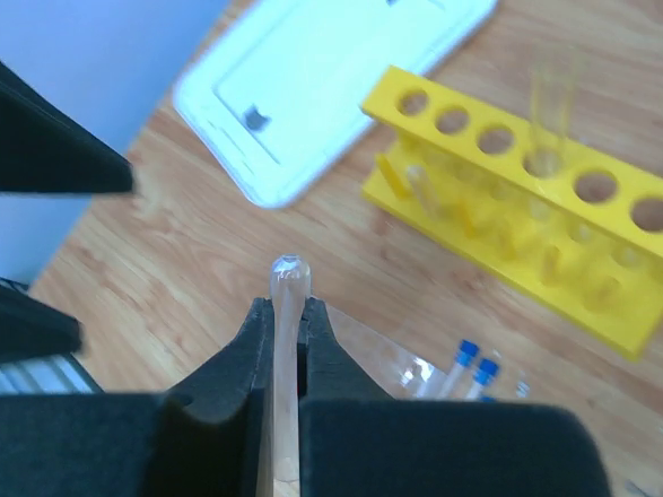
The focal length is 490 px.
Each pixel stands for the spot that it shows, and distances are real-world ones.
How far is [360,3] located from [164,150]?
10.22 inches

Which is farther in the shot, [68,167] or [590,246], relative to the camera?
[590,246]

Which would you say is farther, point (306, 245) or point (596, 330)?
point (306, 245)

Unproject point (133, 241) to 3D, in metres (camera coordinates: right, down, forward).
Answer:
(-0.211, -0.008, 0.509)

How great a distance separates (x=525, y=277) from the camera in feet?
1.14

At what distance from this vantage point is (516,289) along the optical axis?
0.35 meters

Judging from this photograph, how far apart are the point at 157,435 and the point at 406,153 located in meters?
0.40

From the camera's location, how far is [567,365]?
13.11 inches

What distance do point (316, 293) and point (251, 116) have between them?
0.668 feet

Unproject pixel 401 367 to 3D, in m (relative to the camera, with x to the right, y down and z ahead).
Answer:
(0.053, 0.090, 0.368)

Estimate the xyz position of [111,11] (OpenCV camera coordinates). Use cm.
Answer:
(-24.0, -25.8, 51.8)

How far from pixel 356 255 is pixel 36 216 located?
409mm

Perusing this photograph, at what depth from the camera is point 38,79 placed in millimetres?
497

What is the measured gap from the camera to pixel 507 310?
1.172 ft

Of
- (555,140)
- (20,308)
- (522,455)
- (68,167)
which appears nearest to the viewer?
(522,455)

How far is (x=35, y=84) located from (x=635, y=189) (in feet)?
1.79

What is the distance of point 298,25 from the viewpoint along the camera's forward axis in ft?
1.68

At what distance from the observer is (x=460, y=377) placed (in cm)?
34.9

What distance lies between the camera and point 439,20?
0.45 metres

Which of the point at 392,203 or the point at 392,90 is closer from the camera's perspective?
the point at 392,90

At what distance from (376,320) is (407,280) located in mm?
40

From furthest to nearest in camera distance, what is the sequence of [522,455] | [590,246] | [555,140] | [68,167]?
1. [590,246]
2. [555,140]
3. [68,167]
4. [522,455]

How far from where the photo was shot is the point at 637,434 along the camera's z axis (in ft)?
1.01
